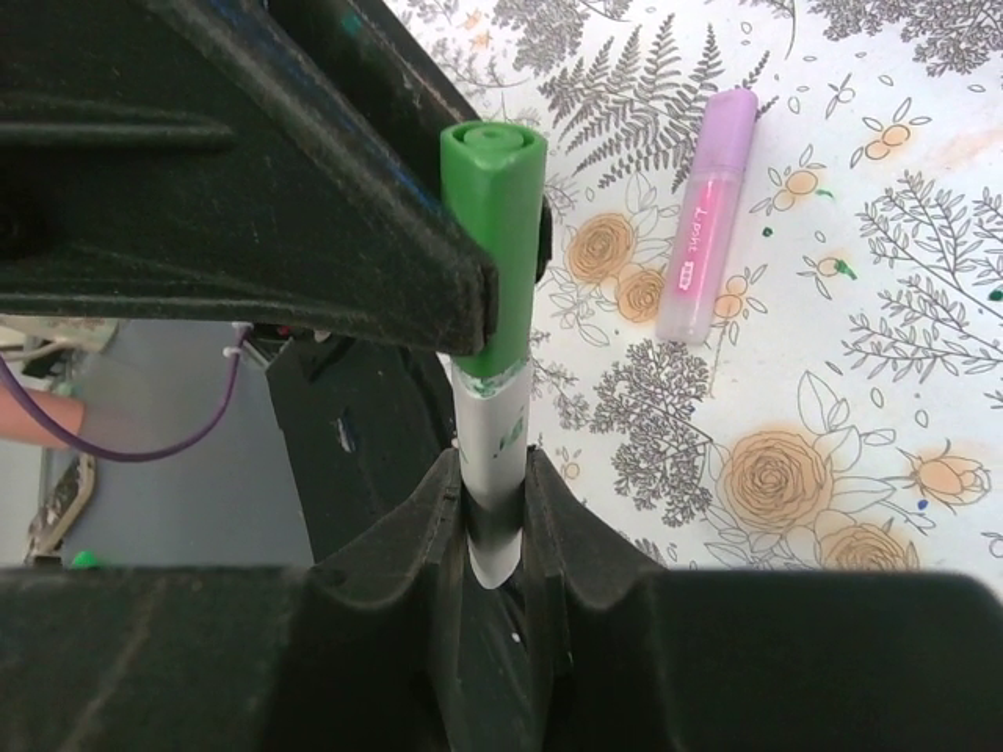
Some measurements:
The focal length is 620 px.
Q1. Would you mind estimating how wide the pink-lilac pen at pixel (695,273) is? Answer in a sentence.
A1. A grasp on the pink-lilac pen at pixel (695,273) requires a jaw opening of about 2.3 cm.

